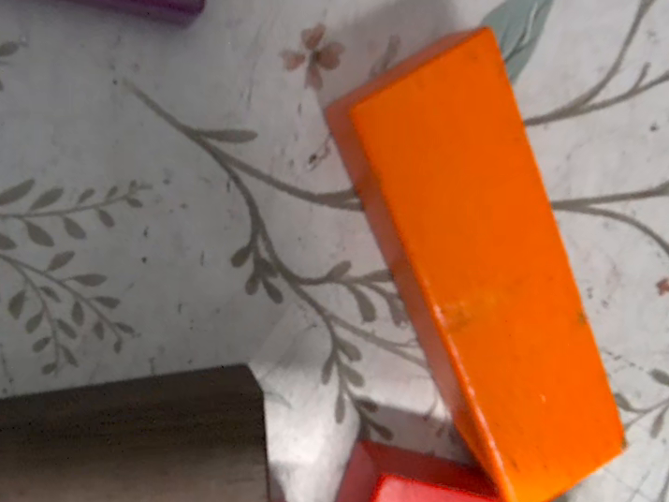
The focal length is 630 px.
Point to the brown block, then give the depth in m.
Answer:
[104,475], 0.107 m

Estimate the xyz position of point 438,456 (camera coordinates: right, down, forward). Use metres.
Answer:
(0.022, 0.044, 0.147)

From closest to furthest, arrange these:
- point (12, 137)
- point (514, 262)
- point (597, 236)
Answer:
point (12, 137) < point (514, 262) < point (597, 236)

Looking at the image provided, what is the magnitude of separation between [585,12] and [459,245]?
5.4cm

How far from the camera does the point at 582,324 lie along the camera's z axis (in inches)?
5.33

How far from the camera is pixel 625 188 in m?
0.151

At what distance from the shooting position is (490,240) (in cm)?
12.4

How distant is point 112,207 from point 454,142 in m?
0.063

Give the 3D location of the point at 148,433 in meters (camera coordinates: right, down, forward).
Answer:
(-0.034, 0.031, 0.108)

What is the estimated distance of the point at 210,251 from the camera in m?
0.121

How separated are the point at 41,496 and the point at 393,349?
76 mm

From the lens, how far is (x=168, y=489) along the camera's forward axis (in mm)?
112

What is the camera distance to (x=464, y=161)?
0.120m

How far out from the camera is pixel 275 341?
0.129 metres

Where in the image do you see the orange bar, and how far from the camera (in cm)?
(483, 273), 12.5 cm

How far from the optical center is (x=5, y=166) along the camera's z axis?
10.5 centimetres

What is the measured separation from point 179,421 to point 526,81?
94 millimetres

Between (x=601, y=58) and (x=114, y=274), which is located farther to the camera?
(x=601, y=58)

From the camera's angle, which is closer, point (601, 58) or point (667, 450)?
point (601, 58)
